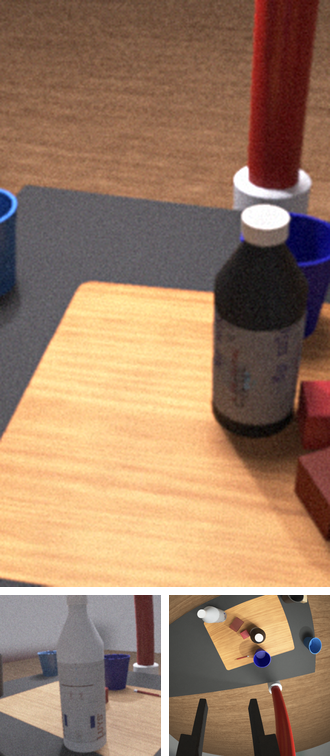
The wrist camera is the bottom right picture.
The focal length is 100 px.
Query: distance camera the cup at [262, 658]
Answer in millimeters.
Result: 558mm.
Query: How far is the pencil at [242, 657] located from the cup at [262, 658], in millimeters?
Result: 111mm.
Query: How much distance separates the camera from the bottle at [257, 636], in millimeters?
Result: 342mm.
Query: Measured from the camera, is the pencil at [242, 657] farther than the block at [245, 634]? Reply YES or NO.
Result: YES.
